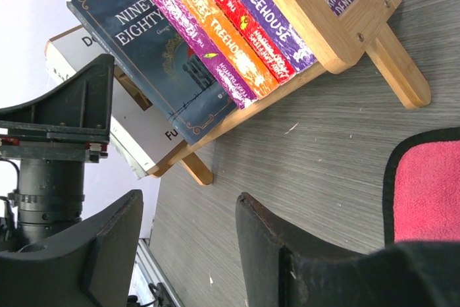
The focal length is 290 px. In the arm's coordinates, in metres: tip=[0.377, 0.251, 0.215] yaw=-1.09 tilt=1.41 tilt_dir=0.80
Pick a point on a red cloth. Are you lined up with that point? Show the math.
Red cloth: pixel (434, 212)
Where the gripper would land if it went straight down: (395, 219)
Gap right in the picture ≈ 0.029 m
Gap up in the picture ≈ 0.001 m
Picture right, in the arm's axes = (cos(yaw), sin(yaw)) = (cos(-1.09), sin(-1.09)) = (0.462, -0.887)
Picture up, in the arm's axes = (-sin(yaw), cos(yaw)) = (0.887, 0.462)
Move = gap right × picture right + gap up × picture up = 0.029 × (0.462, -0.887) + 0.001 × (0.887, 0.462) = (0.014, -0.025) m
Target = tip + move = (0.377, 0.251) + (0.014, -0.025) = (0.391, 0.226) m
Distance to move = √(0.014² + (-0.025)²) = 0.029 m
Lined up (within 0.02 m)? 0.029 ≥ 0.02, so no
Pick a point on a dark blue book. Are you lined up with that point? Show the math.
Dark blue book: pixel (127, 26)
Where the gripper would land if it went straight down: (395, 219)
Gap right in the picture ≈ -0.121 m
Gap up in the picture ≈ 0.214 m
Picture right, in the arm's axes = (cos(yaw), sin(yaw)) = (cos(-1.09), sin(-1.09)) = (0.462, -0.887)
Picture up, in the arm's axes = (-sin(yaw), cos(yaw)) = (0.887, 0.462)
Move = gap right × picture right + gap up × picture up = -0.121 × (0.462, -0.887) + 0.214 × (0.887, 0.462) = (0.134, 0.206) m
Target = tip + move = (0.377, 0.251) + (0.134, 0.206) = (0.511, 0.457) m
Distance to move = √(0.134² + 0.206²) = 0.246 m
Lined up (within 0.02 m)? 0.246 ≥ 0.02, so no
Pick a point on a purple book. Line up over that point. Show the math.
Purple book: pixel (181, 20)
Where the gripper would land if it went straight down: (395, 219)
Gap right in the picture ≈ -0.038 m
Gap up in the picture ≈ 0.159 m
Picture right, in the arm's axes = (cos(yaw), sin(yaw)) = (cos(-1.09), sin(-1.09)) = (0.462, -0.887)
Picture up, in the arm's axes = (-sin(yaw), cos(yaw)) = (0.887, 0.462)
Move = gap right × picture right + gap up × picture up = -0.038 × (0.462, -0.887) + 0.159 × (0.887, 0.462) = (0.123, 0.107) m
Target = tip + move = (0.377, 0.251) + (0.123, 0.107) = (0.500, 0.358) m
Distance to move = √(0.123² + 0.107²) = 0.163 m
Already lined up (within 0.02 m)? 0.163 ≥ 0.02, so no
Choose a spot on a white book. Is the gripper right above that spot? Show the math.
White book: pixel (143, 131)
Where the gripper would land if it went straight down: (395, 219)
Gap right in the picture ≈ -0.212 m
Gap up in the picture ≈ 0.136 m
Picture right, in the arm's axes = (cos(yaw), sin(yaw)) = (cos(-1.09), sin(-1.09)) = (0.462, -0.887)
Picture up, in the arm's axes = (-sin(yaw), cos(yaw)) = (0.887, 0.462)
Move = gap right × picture right + gap up × picture up = -0.212 × (0.462, -0.887) + 0.136 × (0.887, 0.462) = (0.023, 0.251) m
Target = tip + move = (0.377, 0.251) + (0.023, 0.251) = (0.400, 0.502) m
Distance to move = √(0.023² + 0.251²) = 0.252 m
Lined up (within 0.02 m)? 0.252 ≥ 0.02, so no
